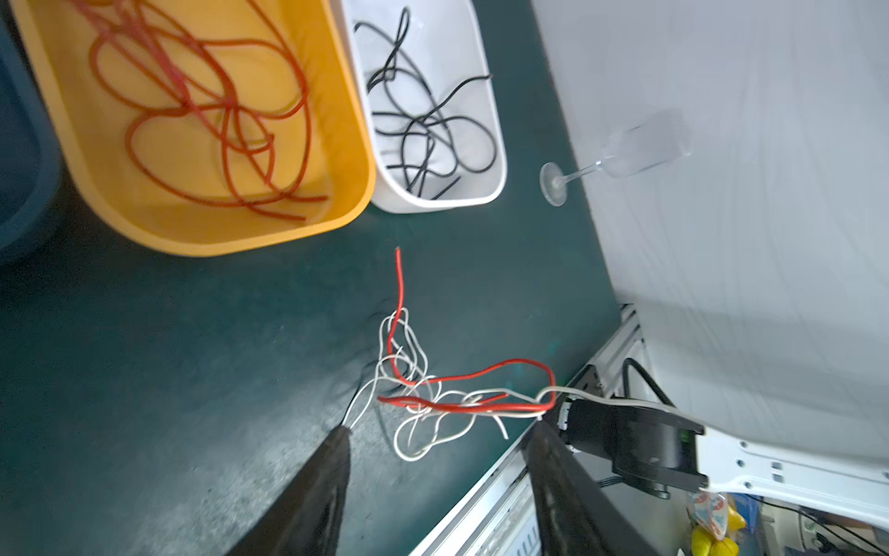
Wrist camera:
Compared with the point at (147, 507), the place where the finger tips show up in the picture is higher.
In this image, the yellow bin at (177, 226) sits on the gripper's left.
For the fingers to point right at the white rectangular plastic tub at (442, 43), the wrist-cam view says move up.
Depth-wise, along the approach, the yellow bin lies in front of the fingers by 5.5in.
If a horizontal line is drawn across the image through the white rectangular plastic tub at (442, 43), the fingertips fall below it.
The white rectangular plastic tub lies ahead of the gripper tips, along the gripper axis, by 15.1in.
